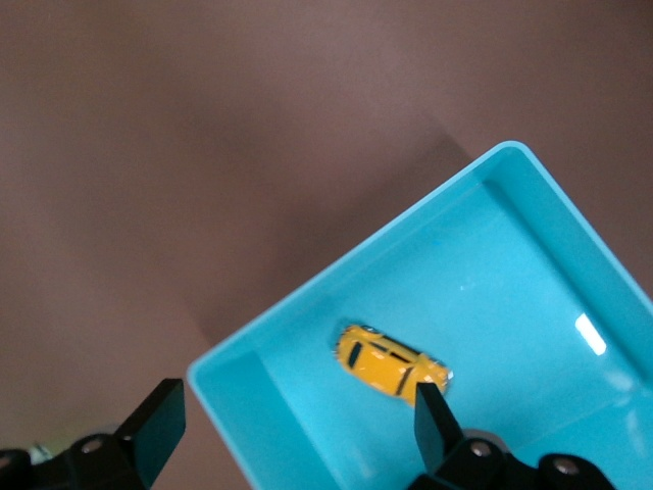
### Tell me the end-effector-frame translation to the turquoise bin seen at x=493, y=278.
That's 14.8 cm right, 1.5 cm up and 16.4 cm forward.

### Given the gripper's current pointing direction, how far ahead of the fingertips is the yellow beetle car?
16.0 cm from the fingertips.

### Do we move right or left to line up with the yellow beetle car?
Right!

